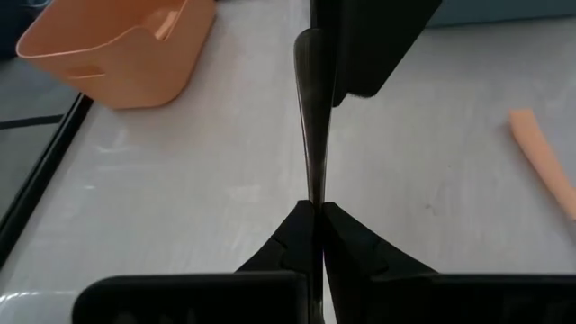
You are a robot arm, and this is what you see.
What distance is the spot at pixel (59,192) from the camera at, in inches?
16.0 in
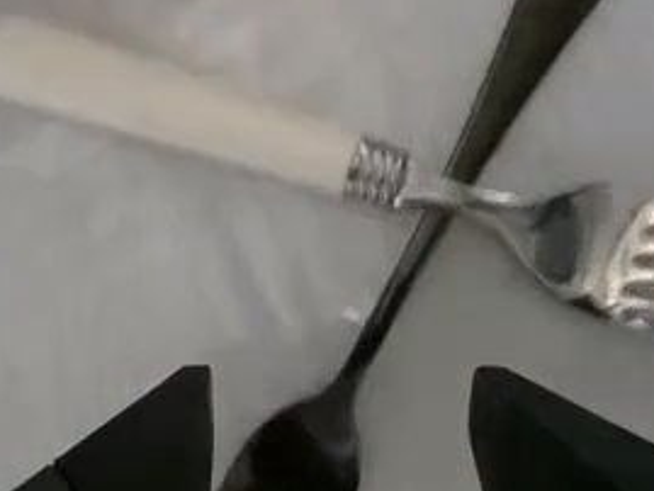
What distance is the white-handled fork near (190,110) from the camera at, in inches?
5.8 in
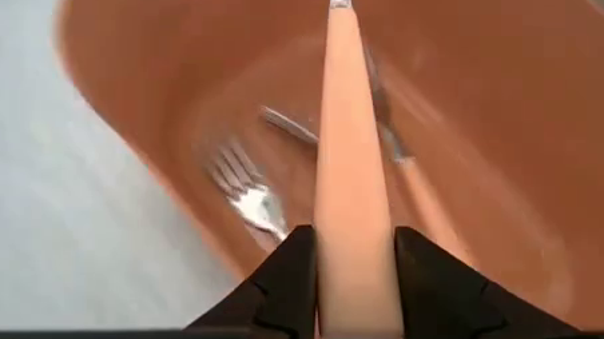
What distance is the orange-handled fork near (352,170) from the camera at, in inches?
4.4 in
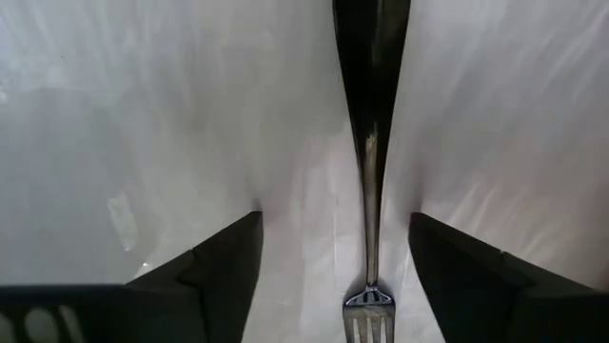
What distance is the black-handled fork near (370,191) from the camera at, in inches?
4.1 in
